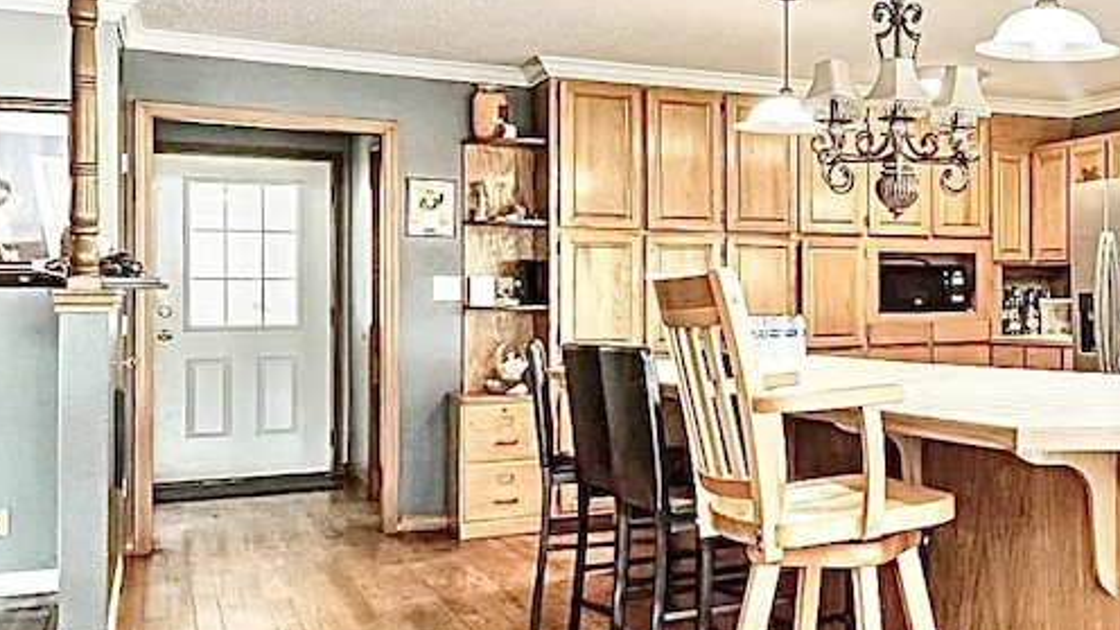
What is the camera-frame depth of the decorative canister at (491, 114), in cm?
560.9
